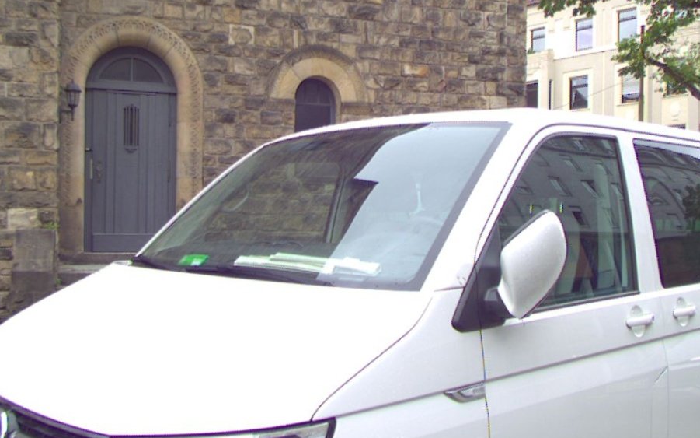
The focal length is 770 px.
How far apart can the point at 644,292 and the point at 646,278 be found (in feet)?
0.21

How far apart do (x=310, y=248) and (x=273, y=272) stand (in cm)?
36

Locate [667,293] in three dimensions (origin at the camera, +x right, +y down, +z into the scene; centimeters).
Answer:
(120, 27, 302)

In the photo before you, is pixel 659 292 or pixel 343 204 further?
pixel 343 204

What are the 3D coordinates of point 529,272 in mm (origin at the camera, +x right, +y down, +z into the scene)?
(653, 191, 2868)

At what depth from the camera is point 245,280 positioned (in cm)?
242

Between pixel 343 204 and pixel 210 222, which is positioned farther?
pixel 343 204

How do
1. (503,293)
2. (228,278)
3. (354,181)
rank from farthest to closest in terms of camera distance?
(354,181) > (503,293) > (228,278)

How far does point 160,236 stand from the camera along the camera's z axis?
129 inches

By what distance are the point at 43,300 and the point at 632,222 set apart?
2.20 m

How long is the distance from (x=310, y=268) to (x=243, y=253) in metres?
0.36

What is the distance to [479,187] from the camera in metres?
2.36

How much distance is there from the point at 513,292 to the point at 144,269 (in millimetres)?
1517

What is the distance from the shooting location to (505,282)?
3335 millimetres

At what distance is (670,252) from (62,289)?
2418 mm

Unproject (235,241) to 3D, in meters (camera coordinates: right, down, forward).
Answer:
(-0.51, 0.10, 3.39)

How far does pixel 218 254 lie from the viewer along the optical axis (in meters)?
3.02

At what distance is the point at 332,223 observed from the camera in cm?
413

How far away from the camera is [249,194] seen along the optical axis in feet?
11.8

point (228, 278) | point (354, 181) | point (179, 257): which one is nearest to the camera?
point (228, 278)

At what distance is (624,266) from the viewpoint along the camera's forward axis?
9.72ft

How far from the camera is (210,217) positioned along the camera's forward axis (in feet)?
11.5

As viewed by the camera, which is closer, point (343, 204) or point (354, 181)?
point (343, 204)
